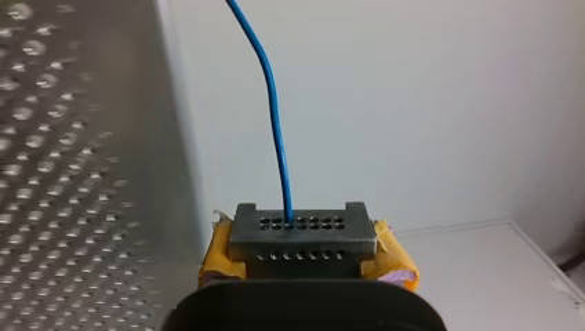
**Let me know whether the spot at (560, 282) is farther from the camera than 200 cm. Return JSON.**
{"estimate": false}

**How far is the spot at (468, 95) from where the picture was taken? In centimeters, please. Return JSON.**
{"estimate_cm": 113.5}

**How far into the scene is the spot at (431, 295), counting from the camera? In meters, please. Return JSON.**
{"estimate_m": 1.173}

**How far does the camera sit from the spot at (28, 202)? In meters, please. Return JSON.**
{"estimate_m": 0.291}

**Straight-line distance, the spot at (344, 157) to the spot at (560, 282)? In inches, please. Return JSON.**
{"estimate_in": 29.7}

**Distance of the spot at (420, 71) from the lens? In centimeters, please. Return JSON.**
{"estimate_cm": 106.1}

